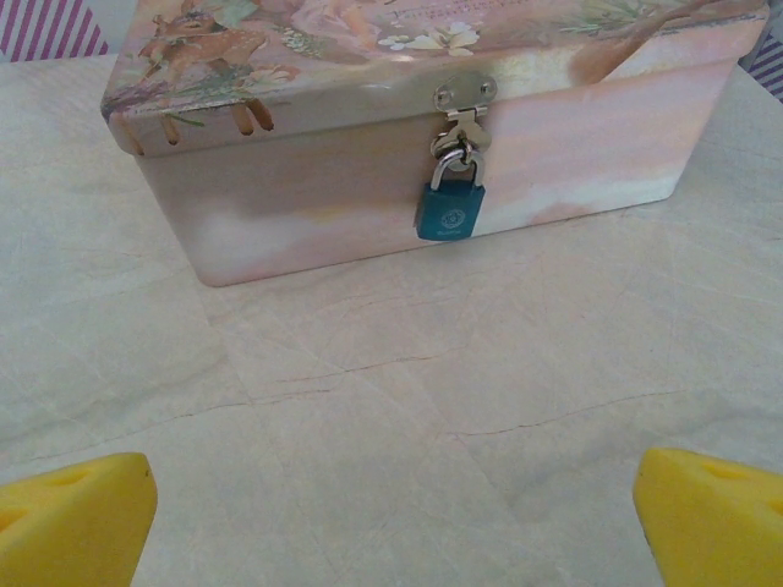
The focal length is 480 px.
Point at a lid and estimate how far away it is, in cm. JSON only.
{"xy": [211, 72], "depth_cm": 16.7}
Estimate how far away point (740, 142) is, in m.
0.27
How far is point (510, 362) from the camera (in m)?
0.19
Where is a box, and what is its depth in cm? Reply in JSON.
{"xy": [289, 127], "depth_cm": 16.5}
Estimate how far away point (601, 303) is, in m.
0.20
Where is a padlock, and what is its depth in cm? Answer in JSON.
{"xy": [449, 204], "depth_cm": 19.5}
